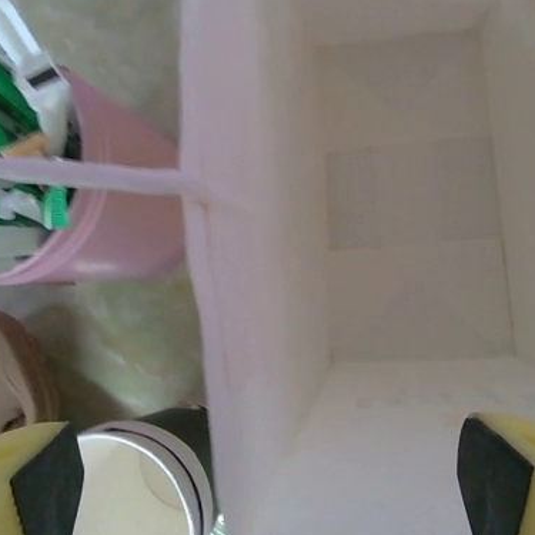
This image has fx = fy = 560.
### What lateral offset separates the paper cup near 146,512 from the gripper's fingertips, in cm? Format: JSON Positive means left.
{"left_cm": 7.0}

### Looking at this wrist-camera photo, should the end effector go up or down to be pointed right at the paper cup near 146,512? Format: JSON
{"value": "down"}

### Along the line the hand is pointing, how far ahead of the fingertips does the paper cup near 146,512 lie, in cm? Format: JSON
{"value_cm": 16.0}

